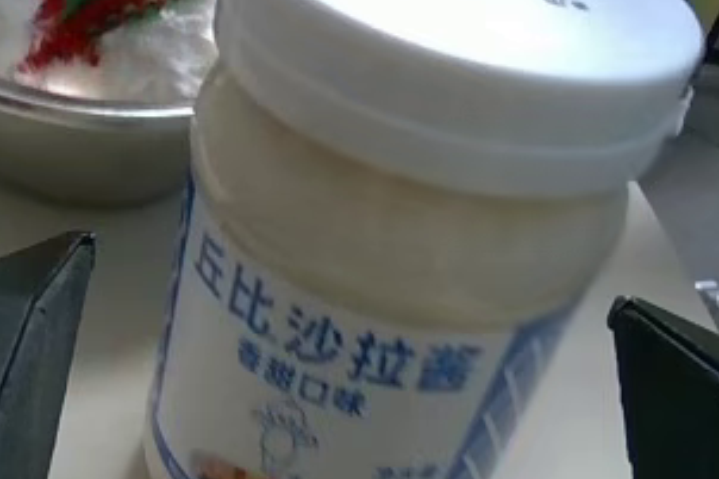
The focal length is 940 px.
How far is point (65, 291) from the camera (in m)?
0.10
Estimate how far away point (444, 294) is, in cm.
12.0
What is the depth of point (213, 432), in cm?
14.7
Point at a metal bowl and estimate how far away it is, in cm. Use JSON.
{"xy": [27, 125], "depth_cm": 20.5}
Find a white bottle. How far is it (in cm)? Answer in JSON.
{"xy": [441, 94], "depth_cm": 10.5}
